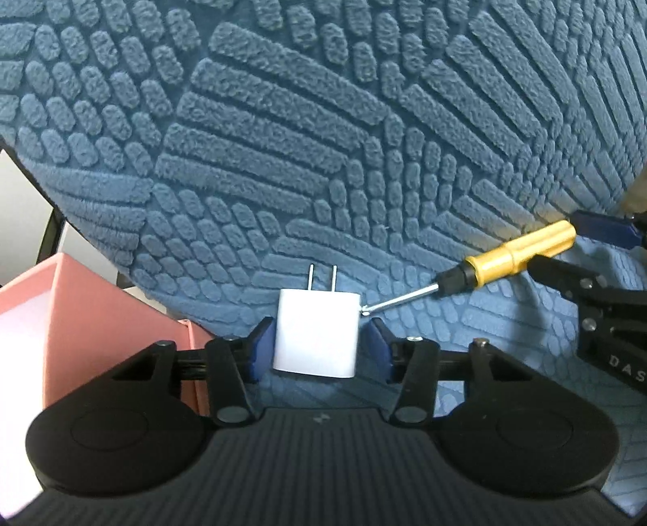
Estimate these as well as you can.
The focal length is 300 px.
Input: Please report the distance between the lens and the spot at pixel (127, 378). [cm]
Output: 7.2 centimetres
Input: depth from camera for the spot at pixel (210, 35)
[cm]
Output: 6.2 centimetres
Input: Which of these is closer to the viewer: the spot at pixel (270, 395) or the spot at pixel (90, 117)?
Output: the spot at pixel (90, 117)
